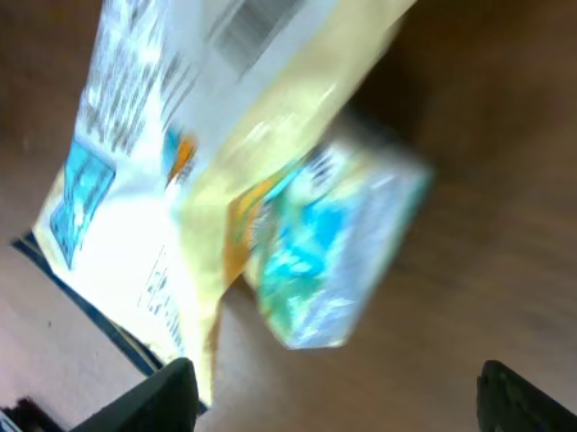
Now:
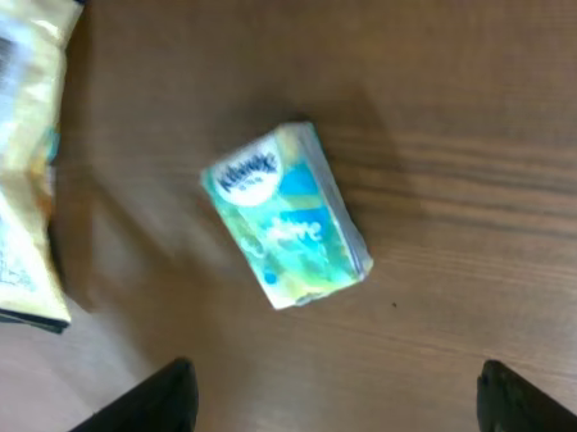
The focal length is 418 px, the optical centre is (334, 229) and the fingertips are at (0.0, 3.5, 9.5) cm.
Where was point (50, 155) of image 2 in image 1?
[276, 192]
